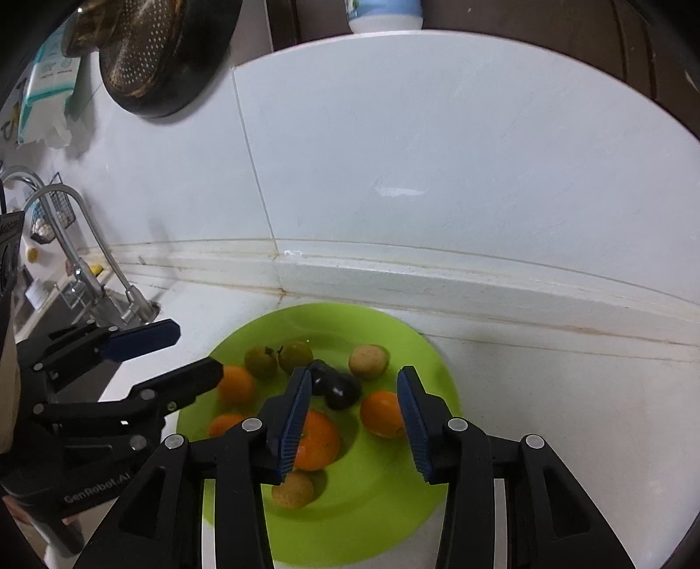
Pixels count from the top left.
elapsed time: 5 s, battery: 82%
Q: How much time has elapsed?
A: 5 seconds
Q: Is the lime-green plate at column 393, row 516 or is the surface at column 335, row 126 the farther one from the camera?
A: the surface at column 335, row 126
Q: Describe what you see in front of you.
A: I see a kitchen counter with a round dish holding orange fruits and other small round items, and black gripper fingers reaching over it. Behind it is a tiled wall with a dark pan hanging at the upper left. A sink with a curved metal faucet is off to the left.
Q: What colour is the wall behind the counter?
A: The wall is white.
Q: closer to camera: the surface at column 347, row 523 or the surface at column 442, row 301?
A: the surface at column 347, row 523
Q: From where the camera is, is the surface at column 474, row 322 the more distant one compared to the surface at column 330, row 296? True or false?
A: false
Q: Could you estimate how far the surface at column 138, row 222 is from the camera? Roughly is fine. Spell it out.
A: thirty-two centimetres
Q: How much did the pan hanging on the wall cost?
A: I can't tell the price of the pan from a photo.
